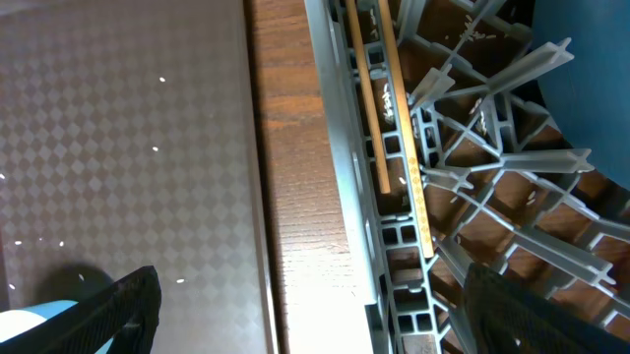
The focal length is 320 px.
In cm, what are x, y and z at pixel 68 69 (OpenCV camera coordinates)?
(-23.0, -10.0, 29.8)

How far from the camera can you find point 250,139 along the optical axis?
0.269m

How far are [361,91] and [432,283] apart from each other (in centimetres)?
15.5

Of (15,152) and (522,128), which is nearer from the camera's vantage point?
(522,128)

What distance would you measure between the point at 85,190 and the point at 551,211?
0.396 metres

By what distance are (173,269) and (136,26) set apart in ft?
0.728

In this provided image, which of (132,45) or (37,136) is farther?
(37,136)

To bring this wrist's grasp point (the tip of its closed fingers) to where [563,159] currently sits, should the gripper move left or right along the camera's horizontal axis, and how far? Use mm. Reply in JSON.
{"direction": "right", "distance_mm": 121}

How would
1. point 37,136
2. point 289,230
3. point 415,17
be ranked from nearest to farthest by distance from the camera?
point 415,17 < point 289,230 < point 37,136

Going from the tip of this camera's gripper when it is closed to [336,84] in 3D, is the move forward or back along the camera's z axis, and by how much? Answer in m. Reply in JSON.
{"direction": "forward", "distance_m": 0.064}

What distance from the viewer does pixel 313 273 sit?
26.8 cm

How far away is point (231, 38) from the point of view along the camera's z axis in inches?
10.53

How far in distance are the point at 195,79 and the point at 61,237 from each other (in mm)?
206

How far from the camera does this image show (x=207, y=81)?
0.273 m

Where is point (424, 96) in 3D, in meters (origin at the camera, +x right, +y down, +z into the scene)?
(0.064, -0.045, 0.181)

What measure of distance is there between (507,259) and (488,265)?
0.021 metres

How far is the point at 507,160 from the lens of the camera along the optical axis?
21.4cm

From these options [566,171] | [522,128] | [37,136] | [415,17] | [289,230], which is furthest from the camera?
[37,136]

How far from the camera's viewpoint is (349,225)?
158 millimetres

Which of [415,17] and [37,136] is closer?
[415,17]

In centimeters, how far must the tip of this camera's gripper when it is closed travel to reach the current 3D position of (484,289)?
4.6

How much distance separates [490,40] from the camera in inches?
9.06

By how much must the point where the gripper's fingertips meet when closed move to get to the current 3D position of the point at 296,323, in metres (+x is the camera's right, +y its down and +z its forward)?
(-0.013, 0.092, 0.177)

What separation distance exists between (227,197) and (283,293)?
0.095 metres

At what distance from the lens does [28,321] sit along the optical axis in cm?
26.0

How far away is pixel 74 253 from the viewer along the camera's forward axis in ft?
1.005

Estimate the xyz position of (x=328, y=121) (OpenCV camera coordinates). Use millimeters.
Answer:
(8, -27, 160)
